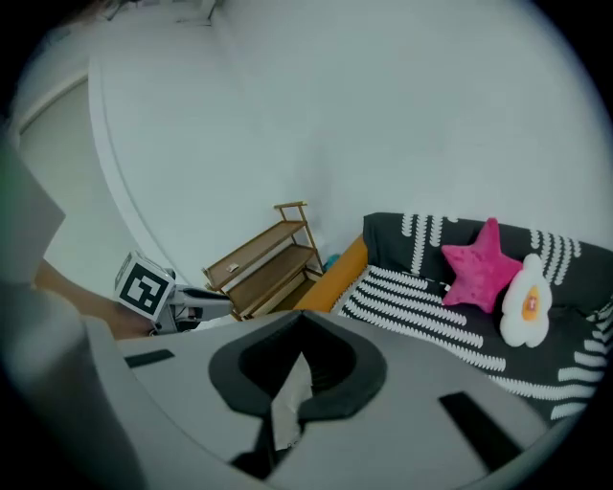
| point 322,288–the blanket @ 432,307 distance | 48.6 cm |
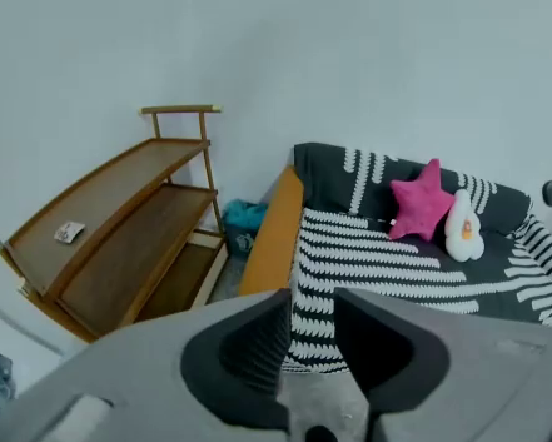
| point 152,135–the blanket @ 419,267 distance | 123.1 cm |
